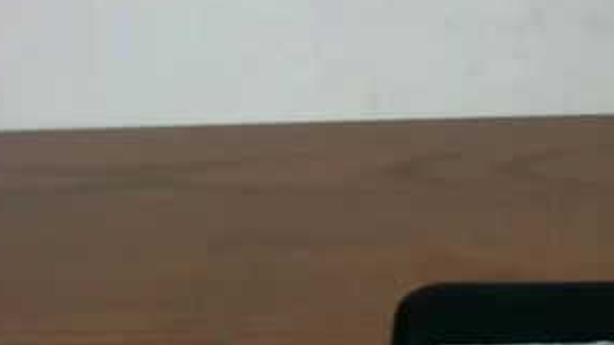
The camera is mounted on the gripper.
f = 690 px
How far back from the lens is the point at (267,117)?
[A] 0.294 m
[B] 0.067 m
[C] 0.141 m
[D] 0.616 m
[D]
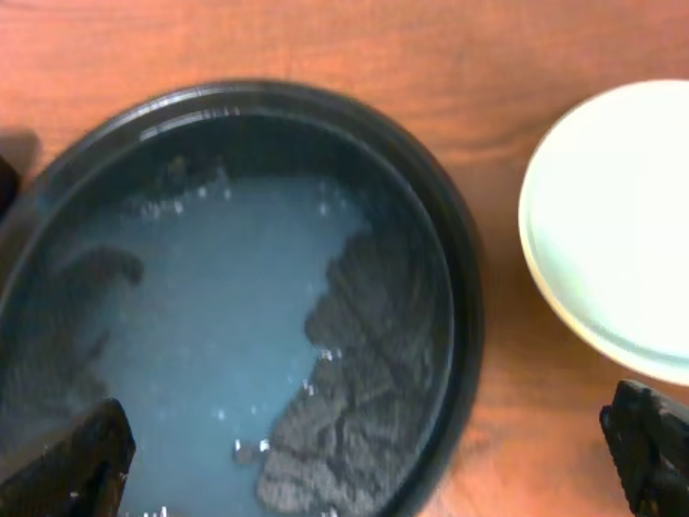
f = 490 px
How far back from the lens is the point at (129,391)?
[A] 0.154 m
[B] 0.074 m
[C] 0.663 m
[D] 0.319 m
[D]
